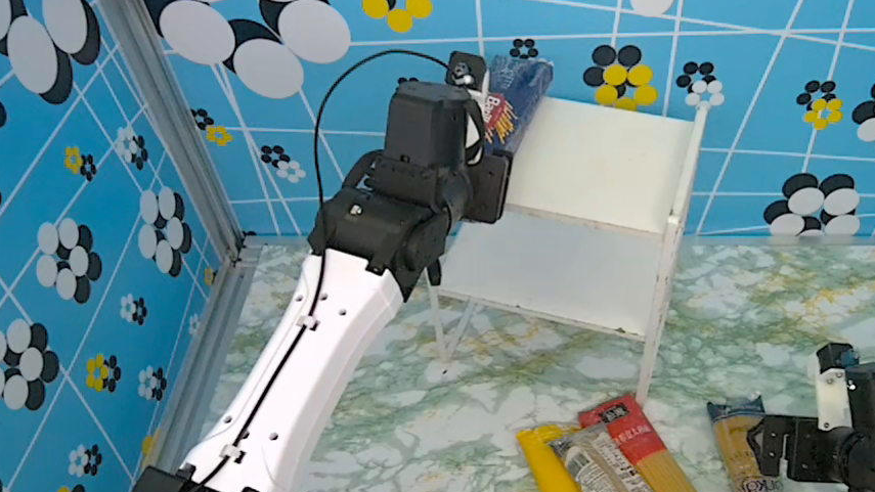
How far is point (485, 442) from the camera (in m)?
0.997
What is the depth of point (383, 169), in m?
0.581
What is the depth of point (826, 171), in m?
1.167
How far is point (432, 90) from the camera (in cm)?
58.9
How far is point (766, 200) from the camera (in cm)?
122.5
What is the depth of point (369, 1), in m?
0.949
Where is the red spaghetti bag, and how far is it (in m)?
(619, 418), 0.984 m
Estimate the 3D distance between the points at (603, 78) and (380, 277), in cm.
63.4
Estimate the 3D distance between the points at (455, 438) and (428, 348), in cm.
15.4
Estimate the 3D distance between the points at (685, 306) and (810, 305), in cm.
18.9
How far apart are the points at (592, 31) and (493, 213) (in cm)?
40.1
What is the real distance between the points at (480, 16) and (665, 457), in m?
0.616
